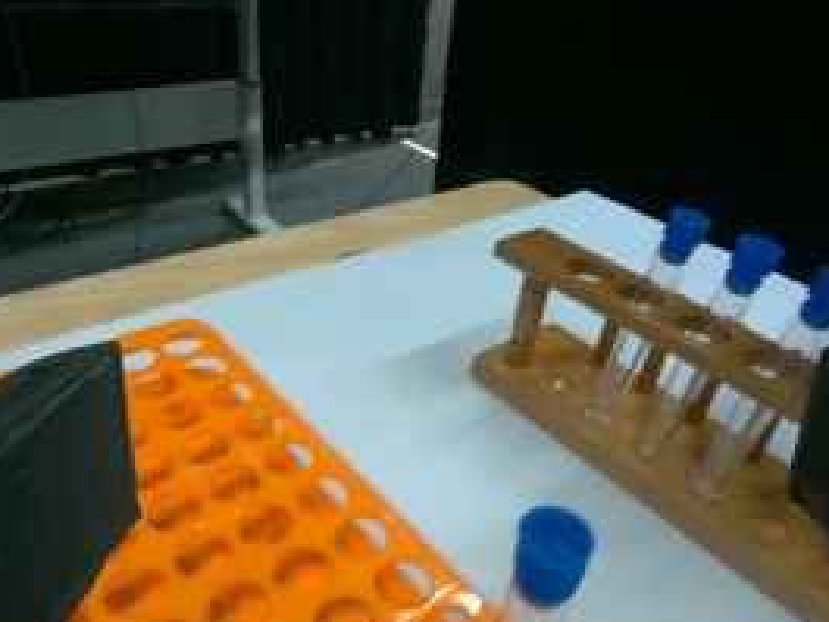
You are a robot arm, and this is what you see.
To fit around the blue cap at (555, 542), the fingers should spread 15 mm.
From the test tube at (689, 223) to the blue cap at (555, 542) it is 182 mm.
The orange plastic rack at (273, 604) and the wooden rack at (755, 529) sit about 208 mm from each other.
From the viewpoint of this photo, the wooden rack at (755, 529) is 288 mm away.
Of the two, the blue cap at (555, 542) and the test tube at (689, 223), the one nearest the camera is the blue cap.
